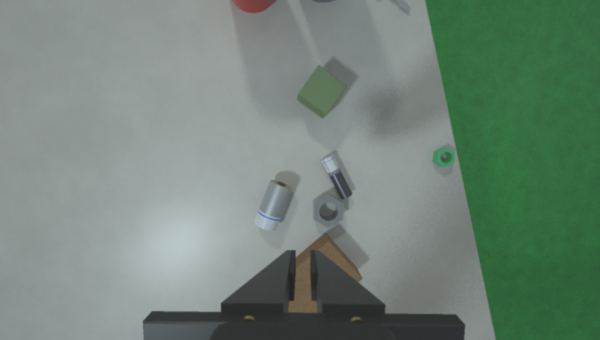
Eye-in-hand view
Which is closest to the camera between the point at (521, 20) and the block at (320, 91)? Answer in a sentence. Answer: That's the block at (320, 91).
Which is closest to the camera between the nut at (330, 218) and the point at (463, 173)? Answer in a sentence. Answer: That's the nut at (330, 218).
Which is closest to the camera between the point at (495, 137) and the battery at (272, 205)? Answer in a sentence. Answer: That's the battery at (272, 205).
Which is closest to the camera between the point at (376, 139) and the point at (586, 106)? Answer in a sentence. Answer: That's the point at (376, 139).
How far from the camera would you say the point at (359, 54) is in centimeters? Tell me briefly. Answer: 28.4cm or so.
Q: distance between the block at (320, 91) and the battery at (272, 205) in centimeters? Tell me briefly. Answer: Roughly 12.5cm in a straight line.
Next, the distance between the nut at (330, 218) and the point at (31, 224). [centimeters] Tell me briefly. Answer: Roughly 33.7cm in a straight line.
